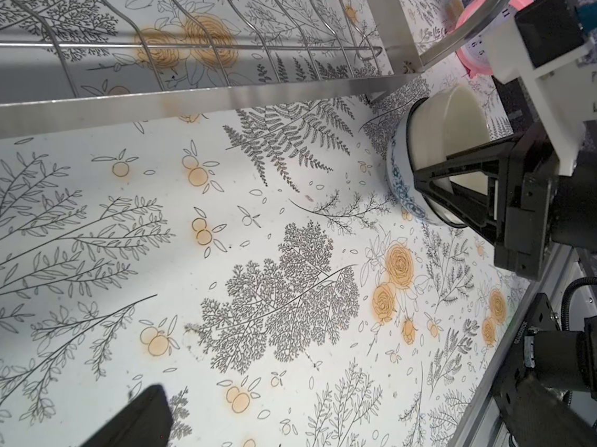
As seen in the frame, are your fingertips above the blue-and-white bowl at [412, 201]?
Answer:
no
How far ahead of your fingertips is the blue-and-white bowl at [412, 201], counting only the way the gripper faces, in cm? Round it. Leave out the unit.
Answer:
21
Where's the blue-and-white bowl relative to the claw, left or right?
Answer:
right
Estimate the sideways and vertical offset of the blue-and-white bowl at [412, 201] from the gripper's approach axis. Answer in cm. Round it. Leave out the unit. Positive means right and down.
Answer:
(6, 5)
